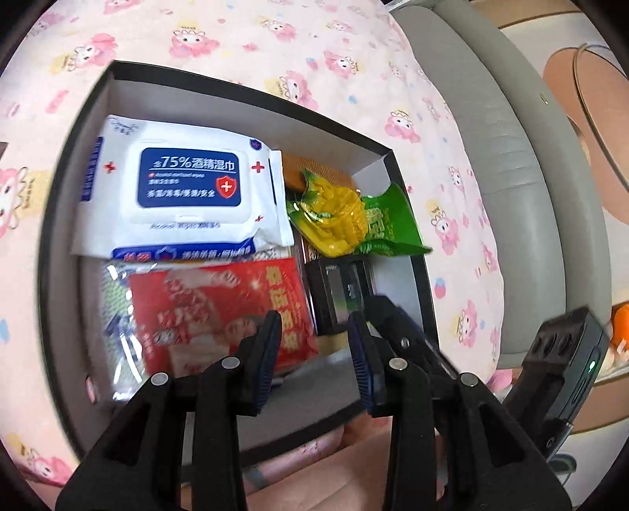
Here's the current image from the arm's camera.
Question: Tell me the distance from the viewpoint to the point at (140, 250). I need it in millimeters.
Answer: 123

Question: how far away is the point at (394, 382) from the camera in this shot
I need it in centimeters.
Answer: 6.8

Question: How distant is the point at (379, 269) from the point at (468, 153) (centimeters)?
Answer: 56.0

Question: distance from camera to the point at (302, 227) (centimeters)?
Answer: 22.1

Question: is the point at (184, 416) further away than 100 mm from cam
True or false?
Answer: False.

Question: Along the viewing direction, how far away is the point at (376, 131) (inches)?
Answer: 15.0

